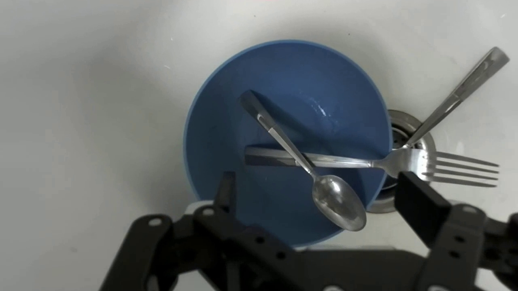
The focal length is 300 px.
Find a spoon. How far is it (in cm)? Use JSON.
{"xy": [337, 201], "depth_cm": 24.4}
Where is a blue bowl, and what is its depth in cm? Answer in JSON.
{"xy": [319, 94], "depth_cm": 28.5}
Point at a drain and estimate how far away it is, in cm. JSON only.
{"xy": [405, 122], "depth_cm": 30.5}
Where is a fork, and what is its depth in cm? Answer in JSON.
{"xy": [412, 160], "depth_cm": 23.2}
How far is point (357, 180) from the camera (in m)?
0.263
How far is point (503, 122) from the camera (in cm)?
29.9
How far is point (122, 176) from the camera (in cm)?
26.5
